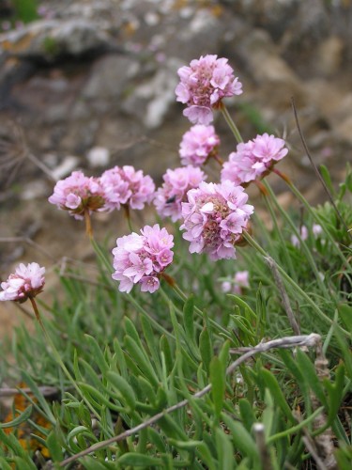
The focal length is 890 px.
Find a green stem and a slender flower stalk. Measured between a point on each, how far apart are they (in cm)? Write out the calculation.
Green stem: pixel (60, 360), depth ≈ 27.6 cm
Slender flower stalk: pixel (298, 238), depth ≈ 30.0 cm
Gap across the image ≈ 8.6 cm
Depth gap = 30.0 - 27.6 = 2.4 cm
Straight-line distance = sqrt(gap across the image^2 + depth gap^2) = sqrt(8.6^2 + 2.4^2) = 8.9 cm
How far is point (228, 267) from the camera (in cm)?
39.3
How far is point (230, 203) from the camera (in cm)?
25.4
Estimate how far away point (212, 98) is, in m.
0.287
